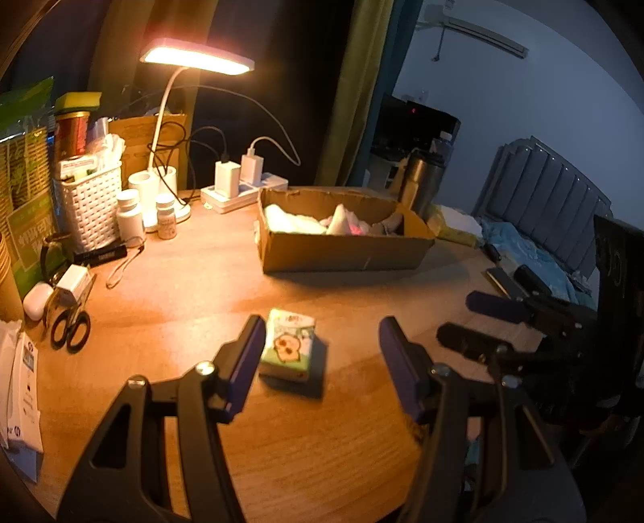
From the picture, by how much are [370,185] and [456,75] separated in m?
1.468

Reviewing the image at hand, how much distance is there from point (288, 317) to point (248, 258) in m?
0.131

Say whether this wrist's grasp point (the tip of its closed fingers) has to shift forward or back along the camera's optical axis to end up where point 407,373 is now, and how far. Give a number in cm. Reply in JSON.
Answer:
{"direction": "back", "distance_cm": 5.2}

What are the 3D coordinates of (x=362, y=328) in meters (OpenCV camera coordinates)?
(0.050, 0.079, 0.277)

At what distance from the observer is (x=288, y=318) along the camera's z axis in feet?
0.764

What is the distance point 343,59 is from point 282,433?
1134 mm

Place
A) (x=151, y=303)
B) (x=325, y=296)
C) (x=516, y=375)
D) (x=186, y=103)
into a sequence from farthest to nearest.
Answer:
(x=186, y=103) > (x=325, y=296) > (x=151, y=303) > (x=516, y=375)

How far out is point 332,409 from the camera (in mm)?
189

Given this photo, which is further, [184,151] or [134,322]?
[184,151]

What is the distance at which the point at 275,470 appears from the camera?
5.27 inches

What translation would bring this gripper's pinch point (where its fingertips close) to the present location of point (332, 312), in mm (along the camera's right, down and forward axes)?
(15, 27, 156)

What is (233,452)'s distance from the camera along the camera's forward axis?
13.7 cm

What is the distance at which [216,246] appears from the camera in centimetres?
33.6

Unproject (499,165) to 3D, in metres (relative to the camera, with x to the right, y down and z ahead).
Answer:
(1.526, -0.801, 1.569)

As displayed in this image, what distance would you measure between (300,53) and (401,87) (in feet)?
4.530

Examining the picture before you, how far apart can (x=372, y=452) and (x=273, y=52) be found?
3.673 feet

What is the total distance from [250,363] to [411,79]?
7.810ft

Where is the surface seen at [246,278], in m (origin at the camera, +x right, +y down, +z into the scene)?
(-0.091, 0.023, 0.299)

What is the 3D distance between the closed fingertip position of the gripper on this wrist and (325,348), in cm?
12.6

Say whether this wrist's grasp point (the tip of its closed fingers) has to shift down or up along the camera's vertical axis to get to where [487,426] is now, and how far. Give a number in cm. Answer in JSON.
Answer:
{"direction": "down", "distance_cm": 2.3}

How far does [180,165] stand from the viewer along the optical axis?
18.59 inches

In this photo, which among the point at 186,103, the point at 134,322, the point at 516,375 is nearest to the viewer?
the point at 516,375

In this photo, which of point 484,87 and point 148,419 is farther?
point 484,87

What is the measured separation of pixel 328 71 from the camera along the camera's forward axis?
2.773 ft

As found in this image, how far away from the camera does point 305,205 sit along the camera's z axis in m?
0.394

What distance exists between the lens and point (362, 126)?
1.006 m

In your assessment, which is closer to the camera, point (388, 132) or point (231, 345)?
point (231, 345)
